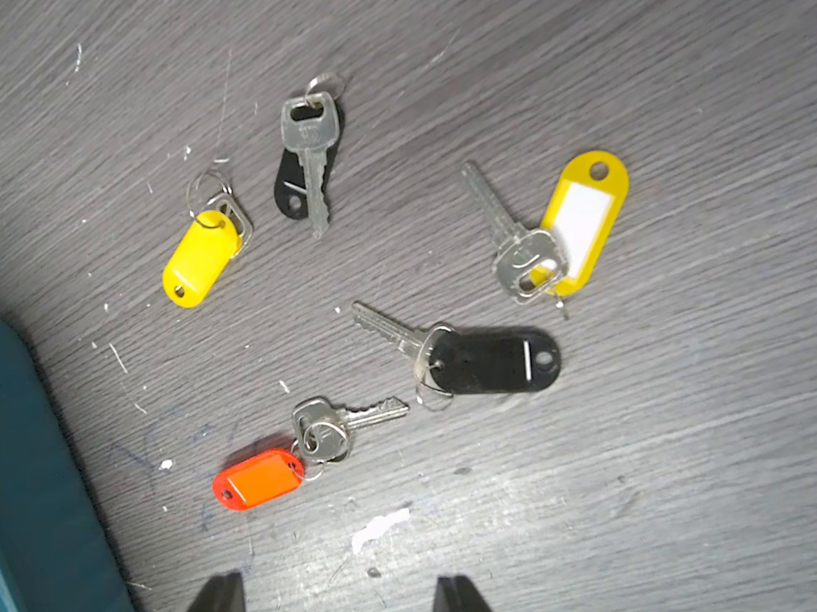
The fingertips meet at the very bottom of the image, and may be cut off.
### teleop check: sideways distance from claw to the red-tagged key near x=259, y=480? No need to be exact.
5 centimeters to the left

### So how far away from us is the red-tagged key near x=259, y=480 in this picture? No need to be exact.
about 24 centimeters

